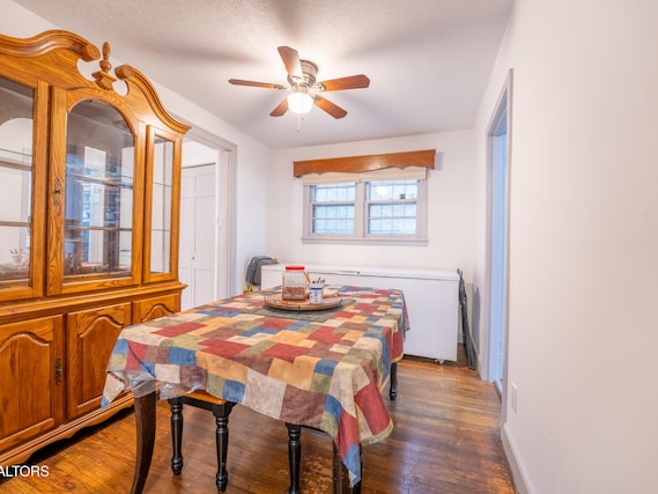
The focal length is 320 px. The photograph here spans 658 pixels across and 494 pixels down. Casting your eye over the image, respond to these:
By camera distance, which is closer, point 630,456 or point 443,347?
point 630,456

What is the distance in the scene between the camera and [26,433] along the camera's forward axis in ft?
4.95

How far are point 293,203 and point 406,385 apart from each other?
2.77 meters

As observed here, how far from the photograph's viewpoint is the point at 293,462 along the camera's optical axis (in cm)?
125

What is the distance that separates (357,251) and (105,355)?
9.66 feet

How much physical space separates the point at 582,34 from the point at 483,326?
2.21 meters

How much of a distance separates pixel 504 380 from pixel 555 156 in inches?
51.7

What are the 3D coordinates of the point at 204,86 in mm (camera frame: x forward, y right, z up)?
(2690, -1085, 1390)

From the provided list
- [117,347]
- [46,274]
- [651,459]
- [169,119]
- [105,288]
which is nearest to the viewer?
[651,459]

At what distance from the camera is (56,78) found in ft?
5.30

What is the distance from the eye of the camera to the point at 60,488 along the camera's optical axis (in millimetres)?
1440

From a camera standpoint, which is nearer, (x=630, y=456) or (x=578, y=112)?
(x=630, y=456)

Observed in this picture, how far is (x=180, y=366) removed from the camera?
3.77ft

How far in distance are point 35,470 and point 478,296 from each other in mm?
3375

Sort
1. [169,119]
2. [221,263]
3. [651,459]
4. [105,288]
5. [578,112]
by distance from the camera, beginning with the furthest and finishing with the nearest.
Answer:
1. [221,263]
2. [169,119]
3. [105,288]
4. [578,112]
5. [651,459]

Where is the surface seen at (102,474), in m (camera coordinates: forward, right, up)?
(1.53, -1.14, -1.14)

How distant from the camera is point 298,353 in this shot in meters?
1.09

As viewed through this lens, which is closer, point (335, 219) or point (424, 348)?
point (424, 348)

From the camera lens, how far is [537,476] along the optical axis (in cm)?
133

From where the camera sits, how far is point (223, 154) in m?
3.70

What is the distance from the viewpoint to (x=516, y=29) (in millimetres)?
1765

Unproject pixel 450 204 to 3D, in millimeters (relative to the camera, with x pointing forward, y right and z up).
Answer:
(3771, 1410, 500)

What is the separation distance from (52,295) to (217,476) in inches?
50.0
